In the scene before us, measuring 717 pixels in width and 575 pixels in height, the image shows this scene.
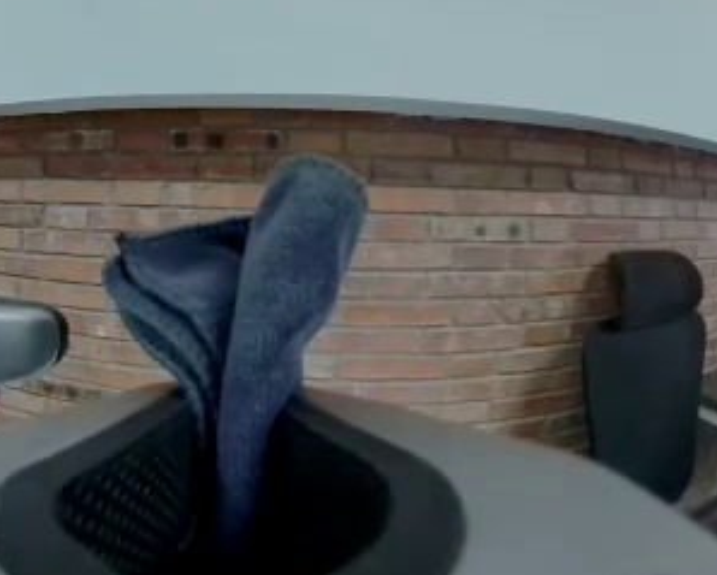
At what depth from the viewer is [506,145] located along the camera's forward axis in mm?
786

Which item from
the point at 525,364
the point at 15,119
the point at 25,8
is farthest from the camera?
the point at 525,364

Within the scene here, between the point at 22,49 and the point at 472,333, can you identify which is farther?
the point at 472,333

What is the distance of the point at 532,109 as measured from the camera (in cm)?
64.0

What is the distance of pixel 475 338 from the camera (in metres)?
0.848

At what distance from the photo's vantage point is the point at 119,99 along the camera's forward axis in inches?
18.63

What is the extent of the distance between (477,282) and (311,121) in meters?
0.489

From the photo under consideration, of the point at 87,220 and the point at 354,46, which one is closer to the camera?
the point at 354,46

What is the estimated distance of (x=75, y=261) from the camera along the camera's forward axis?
615 millimetres

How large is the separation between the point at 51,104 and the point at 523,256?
1038 millimetres

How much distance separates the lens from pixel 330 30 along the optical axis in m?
0.522

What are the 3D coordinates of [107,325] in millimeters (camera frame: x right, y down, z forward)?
(-523, 107, 659)

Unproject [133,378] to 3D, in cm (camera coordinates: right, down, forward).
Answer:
(-47.0, 22.3, 69.4)

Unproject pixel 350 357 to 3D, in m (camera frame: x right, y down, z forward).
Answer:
(-0.015, 0.146, 0.789)

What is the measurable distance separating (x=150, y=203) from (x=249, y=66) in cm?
34.7

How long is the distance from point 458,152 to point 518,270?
0.292 meters

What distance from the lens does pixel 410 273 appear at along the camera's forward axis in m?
0.784

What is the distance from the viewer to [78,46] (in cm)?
41.3

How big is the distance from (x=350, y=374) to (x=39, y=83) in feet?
2.822

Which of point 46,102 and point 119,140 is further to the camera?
point 119,140

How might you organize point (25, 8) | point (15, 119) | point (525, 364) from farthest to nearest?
point (525, 364), point (15, 119), point (25, 8)

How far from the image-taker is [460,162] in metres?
0.766

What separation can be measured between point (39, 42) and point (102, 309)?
58.0cm
